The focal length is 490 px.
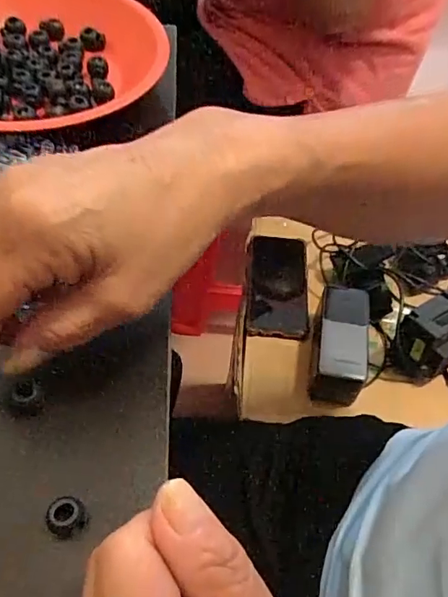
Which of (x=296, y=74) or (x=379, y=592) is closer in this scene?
(x=379, y=592)

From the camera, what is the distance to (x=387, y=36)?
0.73 metres

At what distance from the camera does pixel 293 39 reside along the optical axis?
723mm

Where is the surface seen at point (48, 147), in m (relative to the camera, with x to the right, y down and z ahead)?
(-0.114, -0.093, 0.340)

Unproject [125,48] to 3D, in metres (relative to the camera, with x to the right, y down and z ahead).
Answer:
(-0.079, -0.195, 0.440)

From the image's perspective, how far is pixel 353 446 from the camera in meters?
0.43

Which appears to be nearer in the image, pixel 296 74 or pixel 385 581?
pixel 385 581

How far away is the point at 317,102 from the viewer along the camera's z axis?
2.571 ft

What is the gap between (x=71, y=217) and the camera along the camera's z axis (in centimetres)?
17.8

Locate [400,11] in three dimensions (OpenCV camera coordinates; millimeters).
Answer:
(226, -356, 712)

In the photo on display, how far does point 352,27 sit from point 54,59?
0.45 m

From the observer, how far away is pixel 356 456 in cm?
42.1

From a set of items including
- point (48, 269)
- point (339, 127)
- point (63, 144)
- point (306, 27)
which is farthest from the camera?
point (306, 27)

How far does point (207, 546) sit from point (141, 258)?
109mm

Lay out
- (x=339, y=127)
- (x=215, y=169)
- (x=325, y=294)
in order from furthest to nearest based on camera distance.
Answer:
(x=325, y=294) → (x=339, y=127) → (x=215, y=169)

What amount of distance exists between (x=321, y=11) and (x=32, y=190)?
0.62 meters

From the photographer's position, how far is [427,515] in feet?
0.89

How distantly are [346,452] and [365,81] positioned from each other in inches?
22.27

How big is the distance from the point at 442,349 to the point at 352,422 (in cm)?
15.7

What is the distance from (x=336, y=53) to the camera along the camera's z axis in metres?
0.73

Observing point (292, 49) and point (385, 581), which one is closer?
point (385, 581)

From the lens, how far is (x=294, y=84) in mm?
767

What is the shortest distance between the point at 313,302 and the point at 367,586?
403 millimetres
